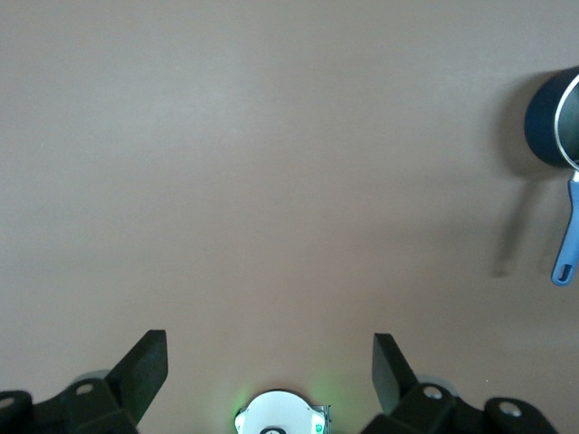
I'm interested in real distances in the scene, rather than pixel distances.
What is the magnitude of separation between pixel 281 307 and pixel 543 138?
521mm

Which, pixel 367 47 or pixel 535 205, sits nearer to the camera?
pixel 367 47

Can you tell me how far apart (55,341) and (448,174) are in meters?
0.839

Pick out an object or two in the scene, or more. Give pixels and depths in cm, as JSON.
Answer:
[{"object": "pot", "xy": [550, 127], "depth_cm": 50.5}]

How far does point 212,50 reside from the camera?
0.574m

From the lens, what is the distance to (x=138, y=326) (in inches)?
27.75

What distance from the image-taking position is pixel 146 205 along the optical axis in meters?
0.643

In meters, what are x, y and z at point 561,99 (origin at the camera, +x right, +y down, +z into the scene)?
(0.375, -0.170, 0.485)

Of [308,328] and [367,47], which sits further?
[308,328]

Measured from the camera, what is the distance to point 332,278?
25.94 inches

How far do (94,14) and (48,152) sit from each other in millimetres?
252

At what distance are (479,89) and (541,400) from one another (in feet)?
2.036

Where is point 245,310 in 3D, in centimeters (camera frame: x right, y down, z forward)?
(-9.1, 17.5, 68.4)

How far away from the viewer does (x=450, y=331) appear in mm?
672

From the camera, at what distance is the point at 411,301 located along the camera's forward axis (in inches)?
26.03

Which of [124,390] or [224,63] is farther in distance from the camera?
[224,63]

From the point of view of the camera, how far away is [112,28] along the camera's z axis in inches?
22.61

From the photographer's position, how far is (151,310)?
2.278 ft
